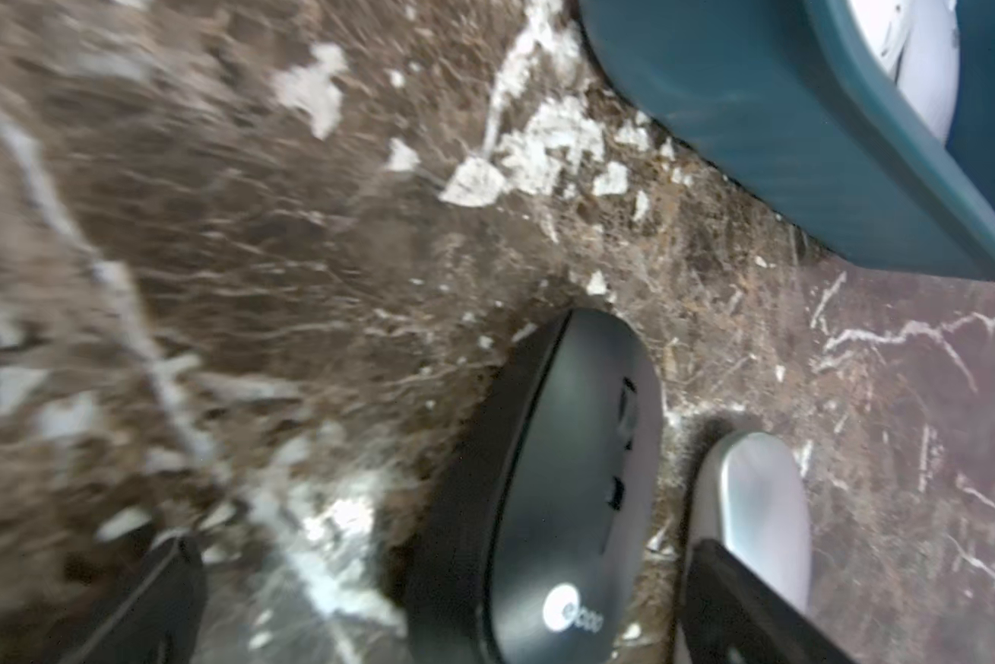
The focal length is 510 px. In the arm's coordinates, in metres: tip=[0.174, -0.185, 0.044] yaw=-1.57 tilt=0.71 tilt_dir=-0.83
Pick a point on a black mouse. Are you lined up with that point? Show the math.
Black mouse: pixel (549, 515)
Spot straight below the gripper: (367, 498)
Offset right in the picture ≈ 0.033 m
Offset up in the picture ≈ -0.002 m
Picture right, in the arm's axes = (cos(yaw), sin(yaw)) = (cos(-1.57), sin(-1.57)) = (0.001, -1.000)
Picture up, in the arm's axes = (-sin(yaw), cos(yaw)) = (1.000, 0.001)
Move = offset right × picture right + offset up × picture up = 0.033 × (0.001, -1.000) + (-0.002) × (1.000, 0.001) = (-0.002, -0.033) m
New position = tip + move = (0.174, -0.185) + (-0.002, -0.033) = (0.172, -0.218) m
Length of the move = √((-0.002)² + (-0.033)²) = 0.033 m
Lined up (within 0.02 m)? 0.033 ≥ 0.02, so no
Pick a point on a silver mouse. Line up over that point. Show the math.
Silver mouse: pixel (754, 501)
Spot straight below the gripper: (367, 498)
Offset right in the picture ≈ 0.137 m
Offset up in the picture ≈ -0.025 m
Picture right, in the arm's axes = (cos(yaw), sin(yaw)) = (cos(-1.57), sin(-1.57)) = (0.001, -1.000)
Picture up, in the arm's axes = (-sin(yaw), cos(yaw)) = (1.000, 0.001)
Move = offset right × picture right + offset up × picture up = 0.137 × (0.001, -1.000) + (-0.025) × (1.000, 0.001) = (-0.025, -0.137) m
New position = tip + move = (0.174, -0.185) + (-0.025, -0.137) = (0.149, -0.322) m
Length of the move = √((-0.025)² + (-0.137)²) = 0.139 m
Lined up already (within 0.02 m)? 0.139 ≥ 0.02, so no
